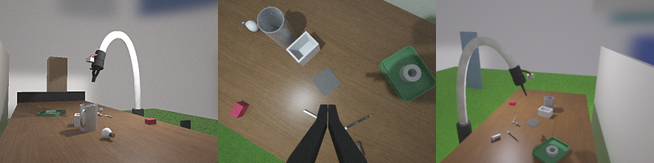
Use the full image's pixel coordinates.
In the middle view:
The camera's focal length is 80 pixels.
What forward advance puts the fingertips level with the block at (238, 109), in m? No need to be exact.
0.16
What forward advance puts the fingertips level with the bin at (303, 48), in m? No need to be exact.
0.27
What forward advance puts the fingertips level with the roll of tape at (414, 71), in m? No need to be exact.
0.22
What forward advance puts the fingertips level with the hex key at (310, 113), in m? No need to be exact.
0.17
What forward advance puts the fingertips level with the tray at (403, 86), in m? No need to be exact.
0.21
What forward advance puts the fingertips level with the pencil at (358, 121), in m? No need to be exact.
0.16
